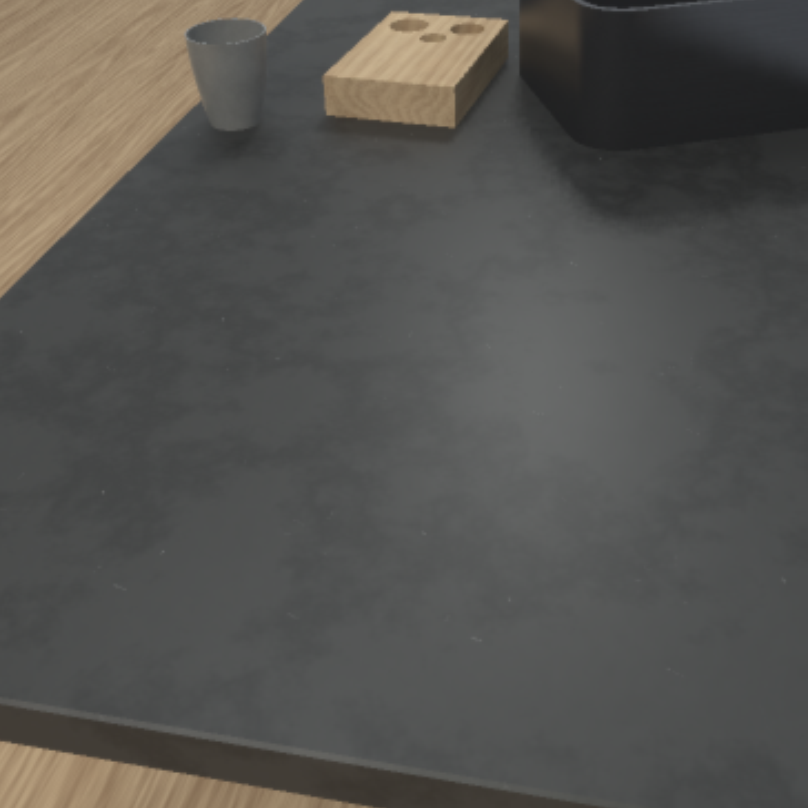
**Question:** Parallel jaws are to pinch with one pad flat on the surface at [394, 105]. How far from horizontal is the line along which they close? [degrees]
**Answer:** 0

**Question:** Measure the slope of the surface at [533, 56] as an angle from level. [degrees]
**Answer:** 90

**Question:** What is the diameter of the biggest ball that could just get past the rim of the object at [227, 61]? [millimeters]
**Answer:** 67

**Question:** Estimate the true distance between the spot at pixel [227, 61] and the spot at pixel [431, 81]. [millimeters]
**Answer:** 177

